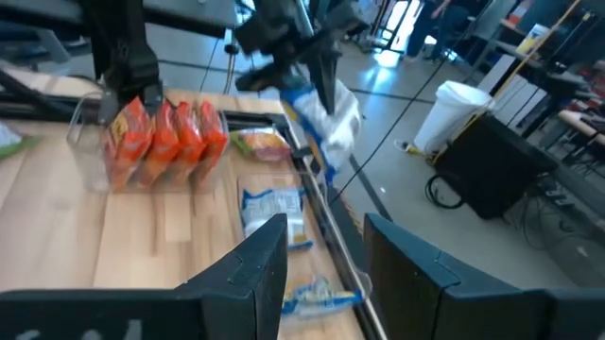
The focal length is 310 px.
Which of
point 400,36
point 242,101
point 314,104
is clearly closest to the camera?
point 314,104

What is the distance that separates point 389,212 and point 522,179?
2.960 ft

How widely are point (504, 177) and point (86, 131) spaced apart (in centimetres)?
232.2

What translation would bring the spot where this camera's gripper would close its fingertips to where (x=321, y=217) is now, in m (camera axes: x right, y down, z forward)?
(0.035, 0.079, 0.540)

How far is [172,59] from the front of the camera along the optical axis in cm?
256.3

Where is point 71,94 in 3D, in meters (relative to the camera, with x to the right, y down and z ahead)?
(-0.529, -0.177, 0.701)

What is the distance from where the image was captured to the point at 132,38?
22.68 inches

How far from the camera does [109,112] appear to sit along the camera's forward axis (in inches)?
25.12

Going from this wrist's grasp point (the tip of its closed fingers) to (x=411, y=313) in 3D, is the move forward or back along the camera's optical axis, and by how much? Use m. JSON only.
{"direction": "back", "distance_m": 0.038}

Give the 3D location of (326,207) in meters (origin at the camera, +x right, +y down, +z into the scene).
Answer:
(0.056, 0.077, 0.664)

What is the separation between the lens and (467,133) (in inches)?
86.09

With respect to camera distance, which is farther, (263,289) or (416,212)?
(416,212)

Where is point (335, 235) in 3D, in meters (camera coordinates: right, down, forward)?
(0.069, 0.128, 0.613)

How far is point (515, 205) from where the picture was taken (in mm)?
2443

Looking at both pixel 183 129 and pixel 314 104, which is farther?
pixel 183 129

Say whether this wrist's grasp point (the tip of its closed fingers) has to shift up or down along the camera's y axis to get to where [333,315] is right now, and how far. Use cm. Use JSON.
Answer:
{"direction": "down", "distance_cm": 22.3}

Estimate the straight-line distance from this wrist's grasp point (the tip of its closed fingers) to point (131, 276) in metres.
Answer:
0.46

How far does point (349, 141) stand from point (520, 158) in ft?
6.81

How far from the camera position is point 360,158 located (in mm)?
2376

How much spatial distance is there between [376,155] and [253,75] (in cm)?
219.3

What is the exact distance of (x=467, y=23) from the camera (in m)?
4.12

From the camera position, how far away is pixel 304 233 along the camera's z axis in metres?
0.57

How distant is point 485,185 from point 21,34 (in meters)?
2.78

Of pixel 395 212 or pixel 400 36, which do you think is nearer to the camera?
pixel 395 212

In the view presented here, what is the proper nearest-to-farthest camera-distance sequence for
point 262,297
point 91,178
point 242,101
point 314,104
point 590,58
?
point 262,297
point 314,104
point 91,178
point 242,101
point 590,58

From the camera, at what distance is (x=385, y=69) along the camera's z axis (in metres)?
4.10

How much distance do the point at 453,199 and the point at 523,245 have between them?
569 mm
